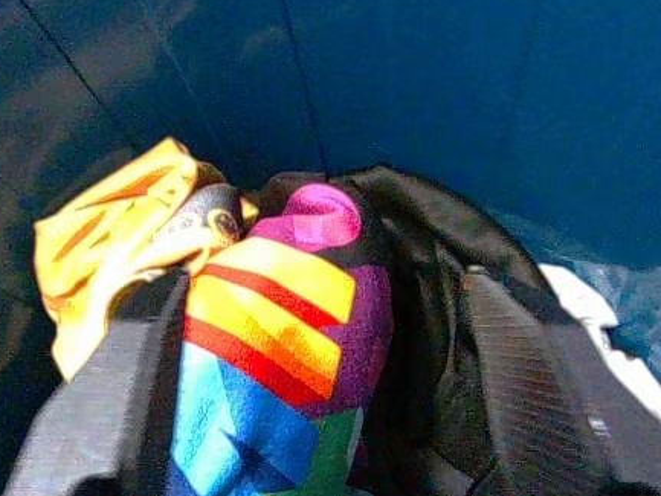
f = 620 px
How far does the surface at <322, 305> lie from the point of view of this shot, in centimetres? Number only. 18.9
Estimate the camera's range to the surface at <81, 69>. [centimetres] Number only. 22.2
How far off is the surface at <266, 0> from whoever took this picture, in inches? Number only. 8.4
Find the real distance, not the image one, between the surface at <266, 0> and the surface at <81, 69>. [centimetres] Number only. 7.5
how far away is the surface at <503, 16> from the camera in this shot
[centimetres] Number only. 18.4
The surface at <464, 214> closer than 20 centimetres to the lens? no
